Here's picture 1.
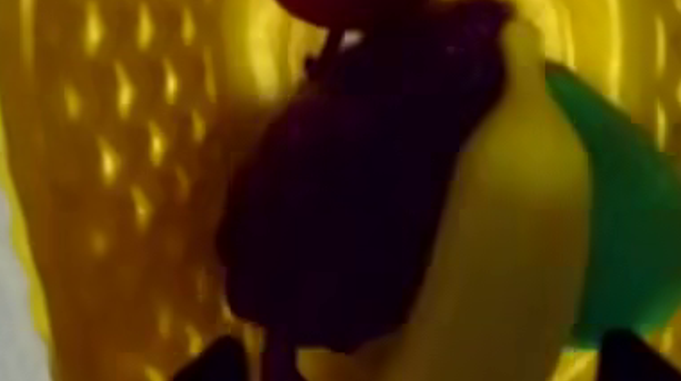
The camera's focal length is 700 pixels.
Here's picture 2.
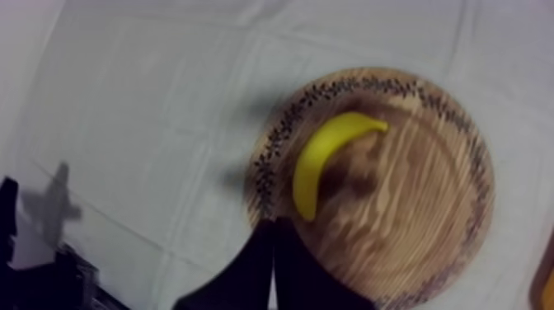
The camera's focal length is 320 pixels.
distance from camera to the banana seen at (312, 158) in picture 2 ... 36 cm
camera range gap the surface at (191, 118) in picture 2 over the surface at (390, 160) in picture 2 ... 6 cm
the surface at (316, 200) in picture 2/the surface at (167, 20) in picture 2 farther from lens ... the surface at (167, 20) in picture 2
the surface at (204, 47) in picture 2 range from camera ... 44 cm
